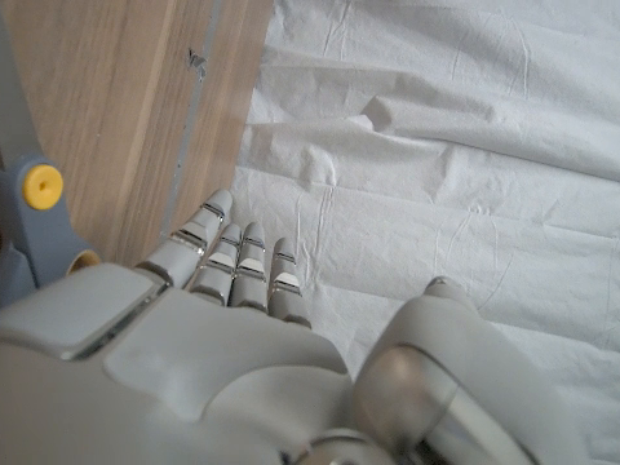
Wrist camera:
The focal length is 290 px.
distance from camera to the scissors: 106 millimetres
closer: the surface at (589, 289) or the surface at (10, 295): the surface at (10, 295)
